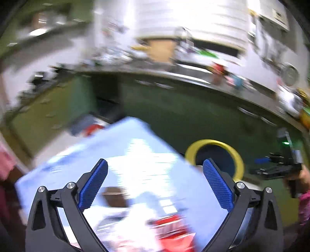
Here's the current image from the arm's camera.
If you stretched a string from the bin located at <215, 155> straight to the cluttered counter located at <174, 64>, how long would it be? 101.1 centimetres.
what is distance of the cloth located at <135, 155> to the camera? 40.0 centimetres.
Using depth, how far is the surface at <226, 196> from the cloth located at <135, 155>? 35.9 centimetres.
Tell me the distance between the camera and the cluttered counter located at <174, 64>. 111.5 centimetres.
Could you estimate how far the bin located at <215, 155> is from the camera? 50.5 centimetres.
